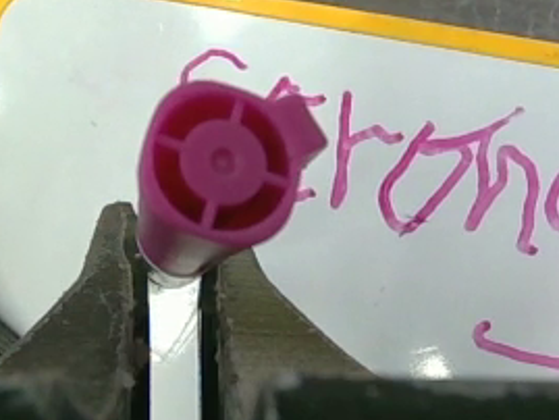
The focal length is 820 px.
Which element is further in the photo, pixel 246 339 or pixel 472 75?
pixel 472 75

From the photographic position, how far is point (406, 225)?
0.696ft

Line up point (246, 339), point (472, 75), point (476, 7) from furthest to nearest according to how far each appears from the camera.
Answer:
1. point (476, 7)
2. point (472, 75)
3. point (246, 339)

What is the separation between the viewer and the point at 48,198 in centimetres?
23.8

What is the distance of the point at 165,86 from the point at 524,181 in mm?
97

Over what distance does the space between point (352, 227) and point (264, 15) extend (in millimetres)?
61

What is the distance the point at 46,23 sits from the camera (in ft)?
0.76

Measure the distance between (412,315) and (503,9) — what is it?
26.7 cm

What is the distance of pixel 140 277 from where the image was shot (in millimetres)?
120

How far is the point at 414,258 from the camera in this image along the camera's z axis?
21.2 centimetres

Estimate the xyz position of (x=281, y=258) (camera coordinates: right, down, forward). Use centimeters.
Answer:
(0.0, 1.3, 22.2)

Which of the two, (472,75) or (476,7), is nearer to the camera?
(472,75)

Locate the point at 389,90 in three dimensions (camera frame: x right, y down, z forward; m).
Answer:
(0.028, -0.031, 0.209)

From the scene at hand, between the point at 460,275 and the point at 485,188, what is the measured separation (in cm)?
2.3

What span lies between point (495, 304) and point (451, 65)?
60 mm

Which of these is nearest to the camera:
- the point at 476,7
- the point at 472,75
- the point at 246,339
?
the point at 246,339

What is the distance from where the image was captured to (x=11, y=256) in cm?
24.3

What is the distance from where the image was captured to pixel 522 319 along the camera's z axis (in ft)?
0.68

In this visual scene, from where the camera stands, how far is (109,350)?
9.0 cm

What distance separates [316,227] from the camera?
218mm

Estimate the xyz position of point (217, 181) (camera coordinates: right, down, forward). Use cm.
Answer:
(-0.5, -0.3, 7.0)
